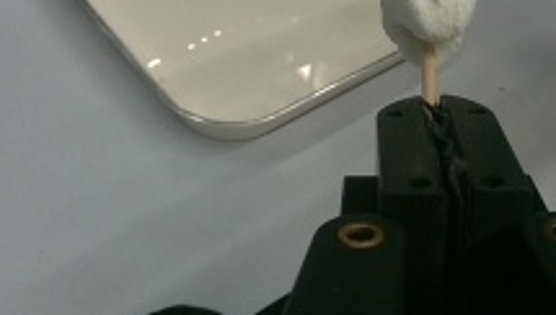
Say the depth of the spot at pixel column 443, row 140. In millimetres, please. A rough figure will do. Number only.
90
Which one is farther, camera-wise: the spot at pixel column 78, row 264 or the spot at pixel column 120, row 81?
spot at pixel column 120, row 81
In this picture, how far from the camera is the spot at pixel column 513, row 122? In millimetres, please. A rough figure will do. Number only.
244
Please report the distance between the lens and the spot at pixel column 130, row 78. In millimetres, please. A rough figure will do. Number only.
247
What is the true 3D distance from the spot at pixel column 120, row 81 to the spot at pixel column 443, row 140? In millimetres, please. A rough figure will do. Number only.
183
